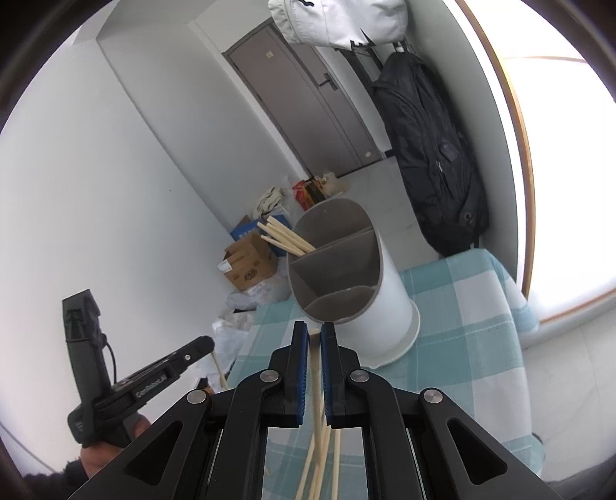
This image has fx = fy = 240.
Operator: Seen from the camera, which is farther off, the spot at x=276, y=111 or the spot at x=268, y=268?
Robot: Probably the spot at x=276, y=111.
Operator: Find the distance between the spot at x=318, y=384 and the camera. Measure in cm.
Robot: The spot at x=318, y=384 sits about 11.5 cm away.
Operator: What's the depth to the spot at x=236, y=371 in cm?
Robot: Looks like 38.6 cm.
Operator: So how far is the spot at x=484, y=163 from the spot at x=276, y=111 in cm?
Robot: I'd say 245.3 cm.
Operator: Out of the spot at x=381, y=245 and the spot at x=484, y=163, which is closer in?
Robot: The spot at x=381, y=245 is the nearer one.
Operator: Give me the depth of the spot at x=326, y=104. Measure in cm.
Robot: 198.7 cm.
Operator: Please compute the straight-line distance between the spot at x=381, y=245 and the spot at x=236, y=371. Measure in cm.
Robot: Approximately 34.2 cm.
